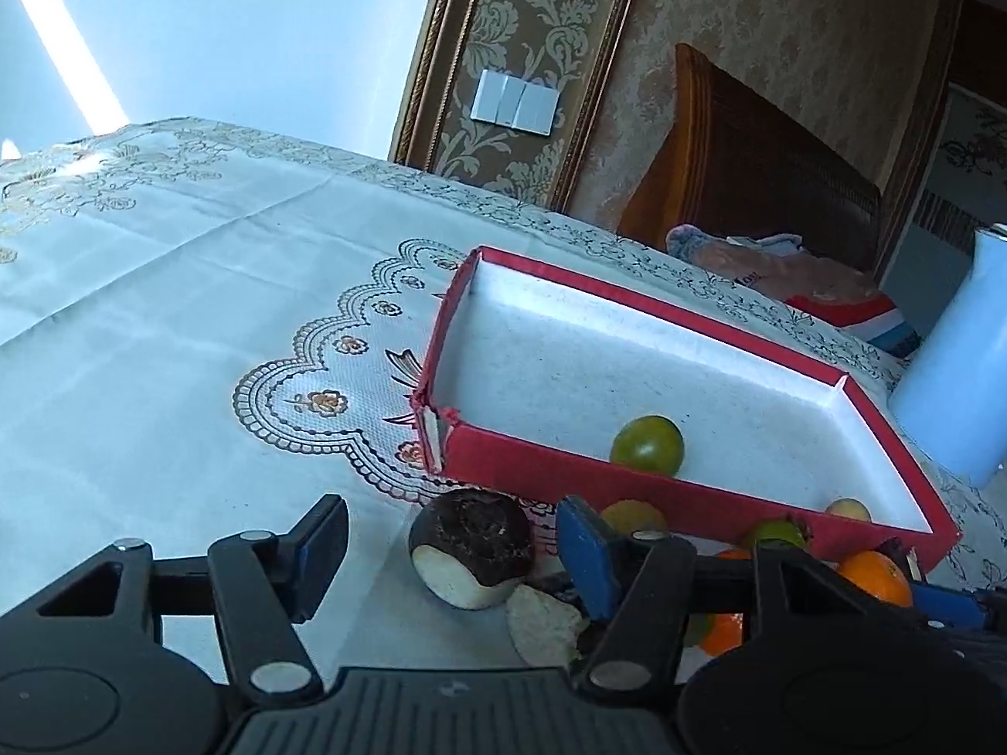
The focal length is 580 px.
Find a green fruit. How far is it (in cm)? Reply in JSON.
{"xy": [649, 441], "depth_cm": 24.1}
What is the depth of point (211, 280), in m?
0.314
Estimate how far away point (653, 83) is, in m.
1.130
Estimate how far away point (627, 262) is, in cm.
57.5
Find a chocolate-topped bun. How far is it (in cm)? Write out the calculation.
Pixel: (468, 542)
Edges: (409, 549), (532, 549)
Size in pixels = 532 - 409 = 123 px
Physical size: about 4.0 cm
Depth = focal length * physical size / size in pixels = 580 * 4.0 / 123 = 18.9 cm
